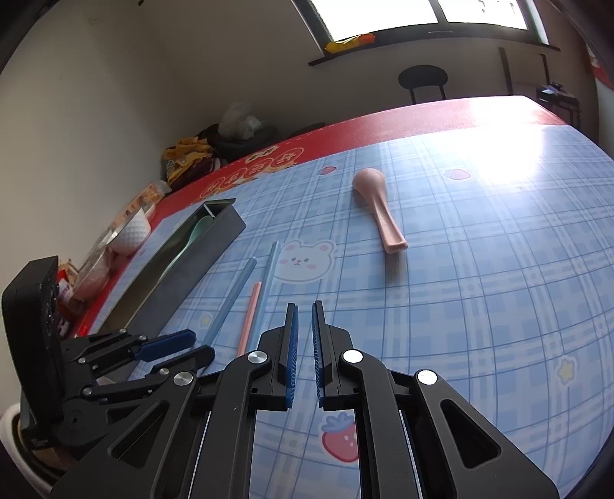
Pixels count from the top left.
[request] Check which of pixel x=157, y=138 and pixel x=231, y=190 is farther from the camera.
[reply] pixel x=157, y=138
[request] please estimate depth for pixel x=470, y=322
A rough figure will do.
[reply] 4 in
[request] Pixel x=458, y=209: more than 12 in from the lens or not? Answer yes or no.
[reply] no
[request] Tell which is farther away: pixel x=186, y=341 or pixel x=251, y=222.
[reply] pixel x=251, y=222
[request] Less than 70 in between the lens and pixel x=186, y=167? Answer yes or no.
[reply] yes
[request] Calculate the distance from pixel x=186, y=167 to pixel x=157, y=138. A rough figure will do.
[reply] 15 in
